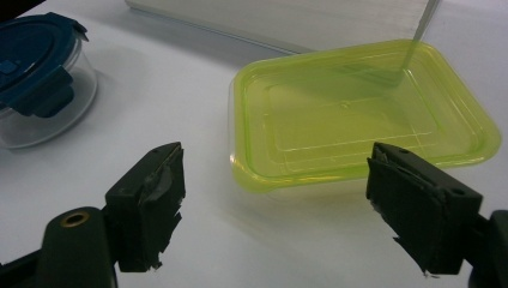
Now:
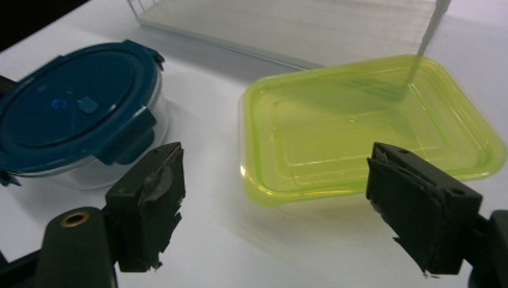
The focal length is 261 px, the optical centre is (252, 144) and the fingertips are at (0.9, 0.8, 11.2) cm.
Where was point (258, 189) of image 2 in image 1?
[247, 175]
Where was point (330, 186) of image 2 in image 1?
[321, 172]
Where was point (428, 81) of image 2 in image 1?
[424, 66]
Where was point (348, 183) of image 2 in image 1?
[339, 168]
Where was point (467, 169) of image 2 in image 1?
[461, 155]
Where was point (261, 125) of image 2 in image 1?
[252, 111]
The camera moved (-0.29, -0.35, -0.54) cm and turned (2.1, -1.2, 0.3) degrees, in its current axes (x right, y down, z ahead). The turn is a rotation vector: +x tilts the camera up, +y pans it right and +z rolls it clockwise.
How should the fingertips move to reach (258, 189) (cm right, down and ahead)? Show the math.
In image 1: (247, 175)
Lens distortion: small
Corrected for the turn = (247, 175) rotated by (-2.1, 1.2, -0.3) degrees = (253, 185)
Parallax in x = 253 - 258 = -5 px, too small to triangulate
Depth: about 15.6 cm
Right of the camera = (x - centre x) * depth / focal length = (258 - 252) * 15.6 / 261 = 0.4 cm
Down from the camera = (y - centre y) * depth / focal length = (189 - 144) * 15.6 / 261 = 2.7 cm
Offset = (right, down, depth) - fingertips = (0.4, 2.7, 15.6) - (0.9, 0.8, 11.2) = (-0.5, 1.9, 4.4) cm
Would closing now pinch that exact spot? no
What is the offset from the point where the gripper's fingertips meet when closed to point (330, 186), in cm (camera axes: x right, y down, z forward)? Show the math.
In image 1: (321, 172)
Lens distortion: small
Corrected for the turn = (321, 172) rotated by (-2.1, 1.2, -0.3) degrees = (327, 182)
Parallax in y = 182 - 186 = -4 px, too small to triangulate
Depth: about 15.1 cm
Right of the camera = (x - centre x) * depth / focal length = (330 - 252) * 15.1 / 261 = 4.5 cm
Down from the camera = (y - centre y) * depth / focal length = (186 - 144) * 15.1 / 261 = 2.4 cm
Offset = (right, down, depth) - fingertips = (4.5, 2.4, 15.1) - (0.9, 0.8, 11.2) = (3.6, 1.6, 3.9) cm
Would closing now pinch that exact spot? no
